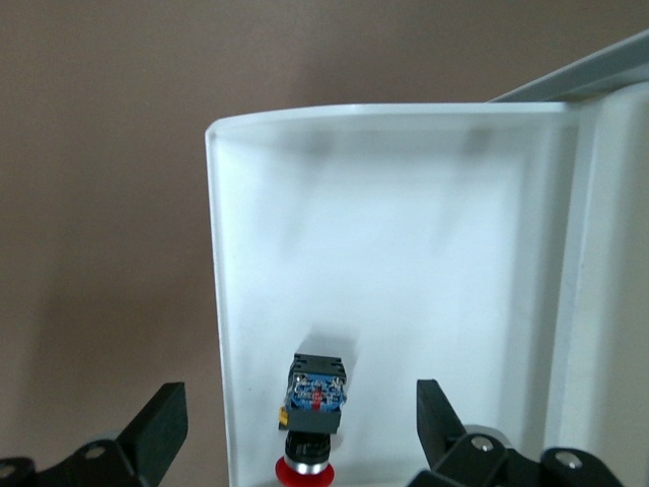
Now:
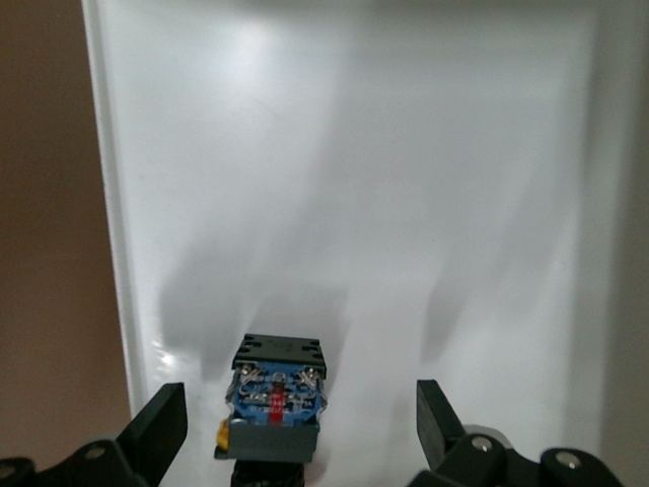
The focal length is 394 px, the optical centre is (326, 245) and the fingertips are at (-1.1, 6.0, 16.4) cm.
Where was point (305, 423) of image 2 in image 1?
[333, 411]
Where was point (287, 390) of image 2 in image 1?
[323, 390]
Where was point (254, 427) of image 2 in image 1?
[302, 412]
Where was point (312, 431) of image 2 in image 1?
[337, 415]
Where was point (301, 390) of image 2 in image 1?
[331, 391]
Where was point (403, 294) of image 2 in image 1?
[396, 331]
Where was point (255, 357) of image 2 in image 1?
[304, 371]
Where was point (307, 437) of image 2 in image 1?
[334, 419]
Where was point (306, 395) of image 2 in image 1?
[334, 394]
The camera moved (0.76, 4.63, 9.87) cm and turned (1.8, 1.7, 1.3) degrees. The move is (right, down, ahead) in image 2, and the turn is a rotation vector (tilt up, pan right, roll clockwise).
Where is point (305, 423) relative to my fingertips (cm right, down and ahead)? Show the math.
Match in image 1: (333, 411)
Lens distortion: small
Without the rotation = (333, 411) rotated by (-1.8, -1.7, -1.3) degrees = (325, 426)
Shift in x = 325 - 305 = 20 px
Pixels from centre = 325 - 326 = -1 px
Depth = (focal length * move right - pixels from centre * move ahead) / shift = (394 * 0.76 - (-1) * 9.87) / 20 = (299.44 - (-9.87)) / 20 = 309.31 / 20 = 15.5 cm
Right of the camera = (x - centre x) * depth / focal length = (305 - 326) * 15.5 / 394 = -0.8 cm
Down from the camera = (y - centre y) * depth / focal length = (423 - 245) * 15.5 / 394 = 7.0 cm
Offset = (right, down, depth) - fingertips = (-0.8, 7.0, 15.5) - (-1.1, 6.0, 16.4) = (0.3, 1.0, -0.9) cm
Between the fingers? yes
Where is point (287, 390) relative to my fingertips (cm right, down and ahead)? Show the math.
Match in image 1: (323, 390)
Lens distortion: small
Without the rotation = (323, 390) rotated by (-1.8, -1.7, -1.3) degrees = (315, 404)
Shift in x = 315 - 287 = 28 px
Pixels from centre = 315 - 326 = -11 px
Depth = (focal length * move right - pixels from centre * move ahead) / shift = (394 * 0.76 - (-11) * 9.87) / 28 = (299.44 - (-108.57)) / 28 = 408.01 / 28 = 14.6 cm
Right of the camera = (x - centre x) * depth / focal length = (287 - 326) * 14.6 / 394 = -1.4 cm
Down from the camera = (y - centre y) * depth / focal length = (390 - 245) * 14.6 / 394 = 5.4 cm
Offset = (right, down, depth) - fingertips = (-1.4, 5.4, 14.6) - (-1.1, 6.0, 16.4) = (-0.3, -0.6, -1.8) cm
Between the fingers? yes
